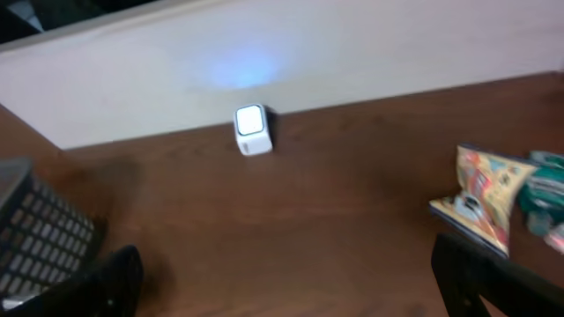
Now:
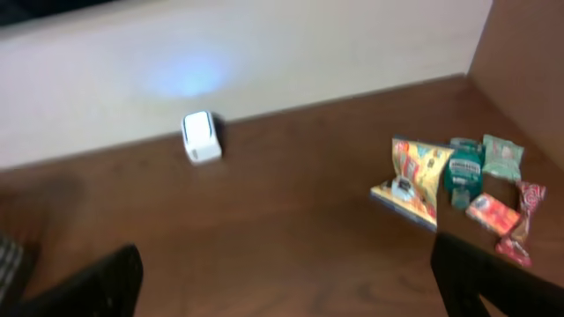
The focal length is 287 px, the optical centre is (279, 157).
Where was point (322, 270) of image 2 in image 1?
[369, 283]
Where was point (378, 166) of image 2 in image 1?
[440, 177]
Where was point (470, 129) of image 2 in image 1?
[559, 140]
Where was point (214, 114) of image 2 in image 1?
[267, 108]
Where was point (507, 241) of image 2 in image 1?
out of view
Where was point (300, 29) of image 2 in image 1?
[363, 21]
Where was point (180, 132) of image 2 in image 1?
[232, 123]
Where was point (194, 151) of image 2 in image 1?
[245, 144]
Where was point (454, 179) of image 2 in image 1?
[534, 201]
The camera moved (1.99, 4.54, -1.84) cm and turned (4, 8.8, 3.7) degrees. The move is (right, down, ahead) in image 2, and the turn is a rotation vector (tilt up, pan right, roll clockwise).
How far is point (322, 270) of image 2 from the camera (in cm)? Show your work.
In image 1: (369, 283)
Lens distortion: small
Without the rotation = (369, 283) rotated by (-4, -8.8, -3.7) degrees = (333, 298)
Disparity in y = 298 - 270 = 28 px
Pixels from centre = 298 - 157 = 141 px
Depth = (focal length * move down - pixels from centre * move ahead) / disparity = (287 * 4.54 - 141 * (-1.84)) / 28 = (1302.98 - (-259.44)) / 28 = 1562.42 / 28 = 55.8 cm
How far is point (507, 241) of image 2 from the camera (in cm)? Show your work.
In image 1: out of view, so can't triangulate
Depth by eye: about 51.7 cm
